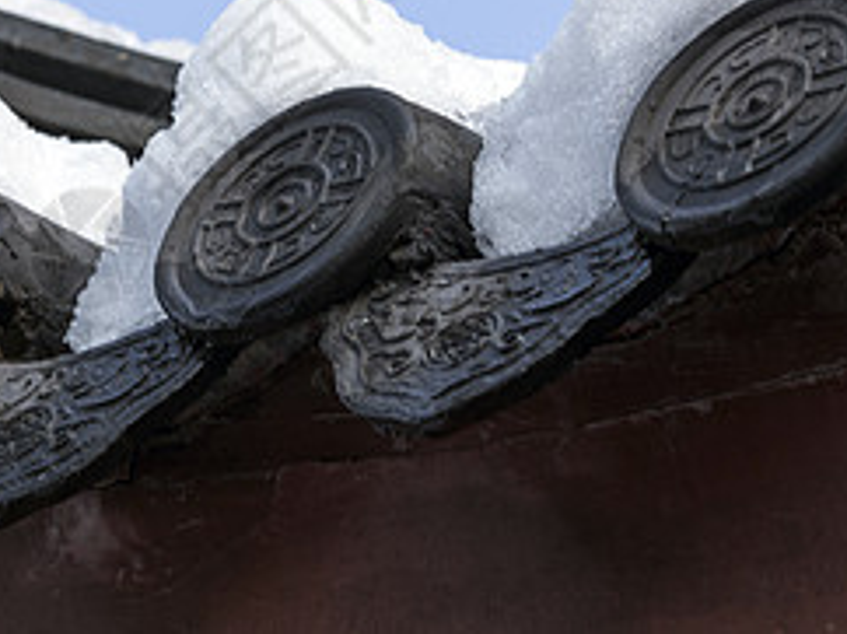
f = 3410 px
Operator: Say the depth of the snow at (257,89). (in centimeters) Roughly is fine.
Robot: 156
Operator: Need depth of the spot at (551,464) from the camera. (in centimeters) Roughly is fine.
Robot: 148
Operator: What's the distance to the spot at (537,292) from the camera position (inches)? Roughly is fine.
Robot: 54
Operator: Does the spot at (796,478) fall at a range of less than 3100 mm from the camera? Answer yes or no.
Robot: yes
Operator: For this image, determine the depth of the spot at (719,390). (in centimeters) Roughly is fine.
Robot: 145
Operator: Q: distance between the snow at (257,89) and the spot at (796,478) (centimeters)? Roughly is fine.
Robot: 31
